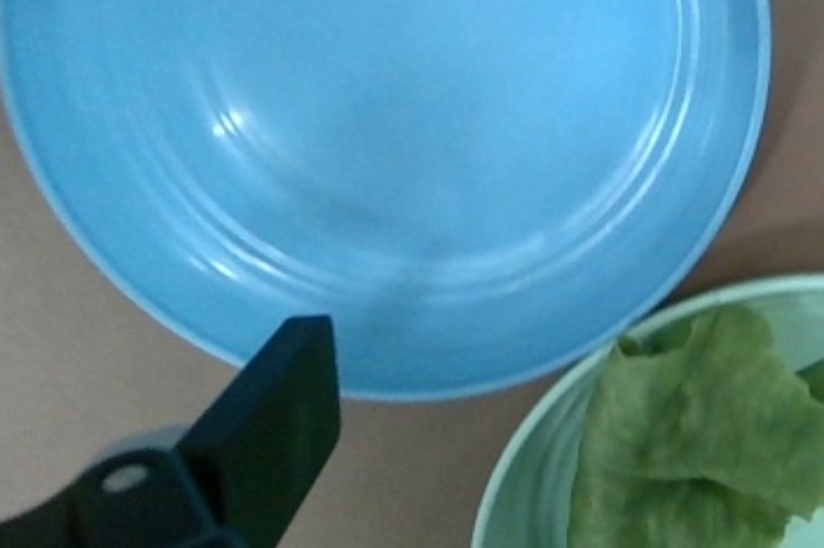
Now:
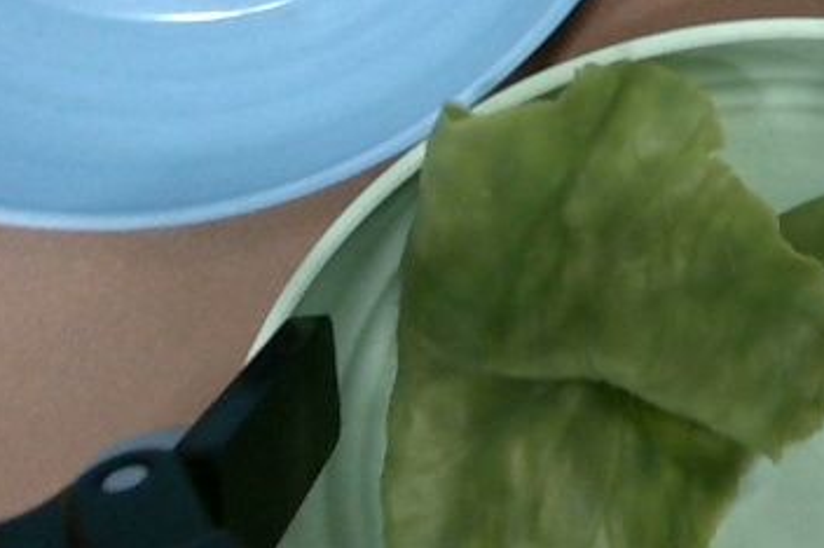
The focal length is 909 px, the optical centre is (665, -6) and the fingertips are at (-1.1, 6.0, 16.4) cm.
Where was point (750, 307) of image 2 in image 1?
[792, 434]
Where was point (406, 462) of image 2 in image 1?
[587, 527]
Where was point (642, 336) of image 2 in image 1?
[728, 454]
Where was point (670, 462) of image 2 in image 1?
[743, 520]
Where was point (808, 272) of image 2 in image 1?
out of view
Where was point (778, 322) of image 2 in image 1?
[809, 440]
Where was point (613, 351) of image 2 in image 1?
[711, 463]
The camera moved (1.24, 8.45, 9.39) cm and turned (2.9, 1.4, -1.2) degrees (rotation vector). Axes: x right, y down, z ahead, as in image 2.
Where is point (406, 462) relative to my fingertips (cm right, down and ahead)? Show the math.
In image 1: (587, 527)
Lens distortion: small
Without the rotation = (587, 527) rotated by (-2.9, -1.4, 1.2) degrees = (550, 590)
Parallax in x = 550 − 406 = 144 px
Pixels from centre = 550 − 665 = -115 px
Depth = (focal length × move right − pixels from centre × move ahead) / parallax = (909 × 1.24 − (-115) × 9.39) / 144 = (1127.16 − (-1079.85)) / 144 = 2207.01 / 144 = 15.3 cm
Right of the camera = (x − centre x) × depth / focal length = (406 − 665) × 15.3 / 909 = -4.4 cm
Down from the camera = (y − centre y) × depth / focal length = (462 − (-6)) × 15.3 / 909 = 7.9 cm
Offset = (right, down, depth) − fingertips = (-4.4, 7.9, 15.3) − (-1.1, 6.0, 16.4) = (-3.3, 1.9, -1.1) cm
Would the fingertips close on that exact spot? no
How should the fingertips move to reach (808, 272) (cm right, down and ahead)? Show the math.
In image 1: out of view, so can't triangulate
Depth by eye ≈ 14.6 cm
Right of the camera = (x − centre x) × depth / focal length = (808 − 665) × 14.6 / 909 = 2.3 cm
Down from the camera = (y − centre y) × depth / focal length = (272 − (-6)) × 14.6 / 909 = 4.5 cm
Offset = (right, down, depth) − fingertips = (2.3, 4.5, 14.6) − (-1.1, 6.0, 16.4) = (3.4, -1.5, -1.8) cm
Would the fingertips close on that exact spot? maybe
